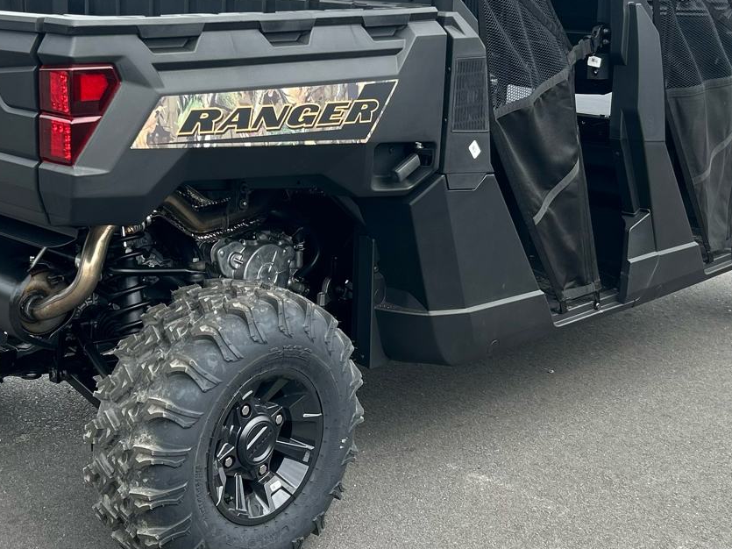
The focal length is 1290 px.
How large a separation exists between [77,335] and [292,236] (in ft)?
2.37

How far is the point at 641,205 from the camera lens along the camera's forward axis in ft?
15.3

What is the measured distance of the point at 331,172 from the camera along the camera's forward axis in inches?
142

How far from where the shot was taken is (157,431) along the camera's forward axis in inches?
128

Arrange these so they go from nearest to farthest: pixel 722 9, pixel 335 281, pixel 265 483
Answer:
pixel 265 483
pixel 335 281
pixel 722 9

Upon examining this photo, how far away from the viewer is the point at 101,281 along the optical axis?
379cm

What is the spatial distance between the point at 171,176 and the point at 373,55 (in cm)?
72

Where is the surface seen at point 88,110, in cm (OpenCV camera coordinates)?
(-65, -38, 298)

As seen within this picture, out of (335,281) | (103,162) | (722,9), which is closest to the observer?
(103,162)

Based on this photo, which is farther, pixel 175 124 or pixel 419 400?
pixel 419 400

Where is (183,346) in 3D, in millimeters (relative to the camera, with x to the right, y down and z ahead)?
(-467, 184, 3298)

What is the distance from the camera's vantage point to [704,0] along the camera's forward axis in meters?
4.89

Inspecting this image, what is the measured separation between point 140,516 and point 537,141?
5.82 ft

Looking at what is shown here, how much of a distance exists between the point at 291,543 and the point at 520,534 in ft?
2.30

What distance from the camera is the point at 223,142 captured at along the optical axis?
3241mm

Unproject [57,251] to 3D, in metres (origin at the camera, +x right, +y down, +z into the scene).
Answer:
(-0.88, -0.07, 3.64)

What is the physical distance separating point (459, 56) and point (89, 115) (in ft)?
4.08

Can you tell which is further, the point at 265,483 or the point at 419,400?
the point at 419,400

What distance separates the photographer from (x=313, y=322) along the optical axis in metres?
3.54

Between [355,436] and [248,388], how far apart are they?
1032 millimetres

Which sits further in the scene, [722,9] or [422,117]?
[722,9]

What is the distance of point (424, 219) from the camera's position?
387 cm

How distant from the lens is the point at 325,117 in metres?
3.44
